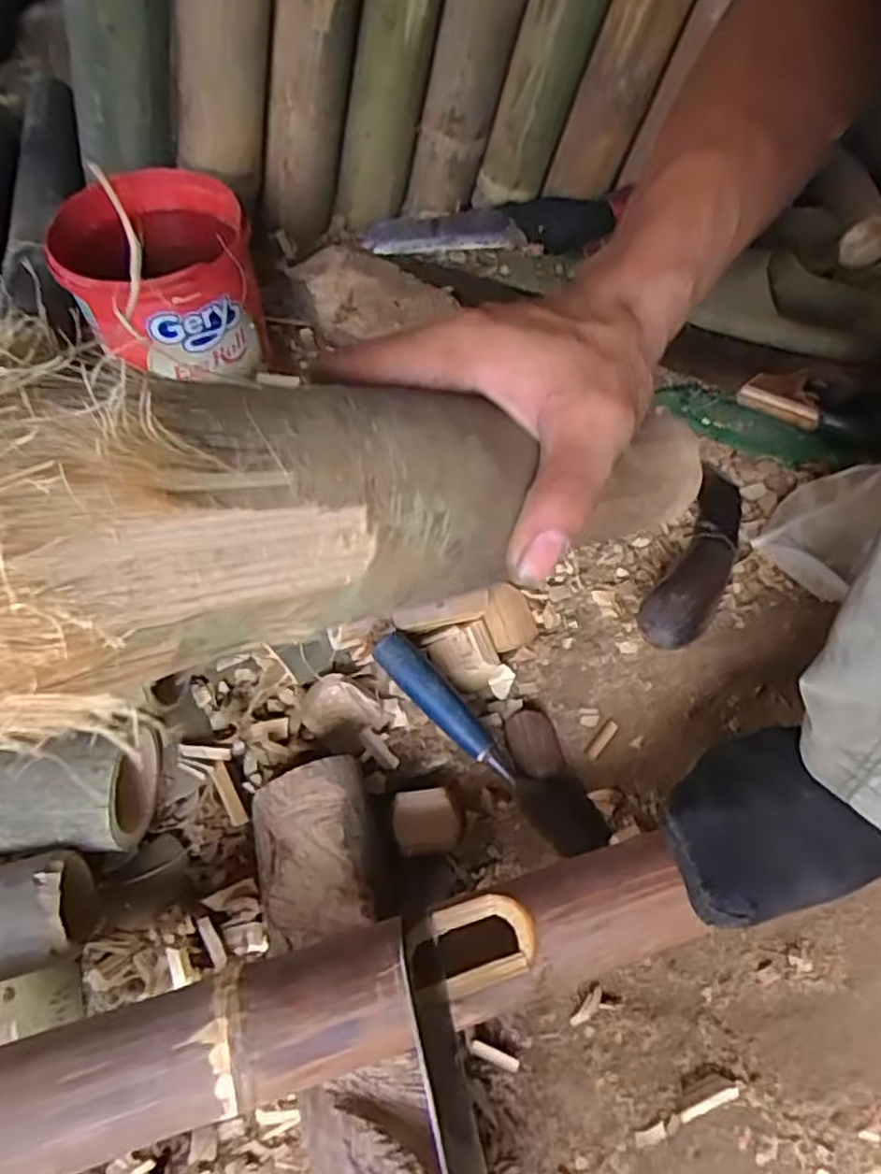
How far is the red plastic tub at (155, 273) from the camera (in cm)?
56.2
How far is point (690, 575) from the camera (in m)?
0.549
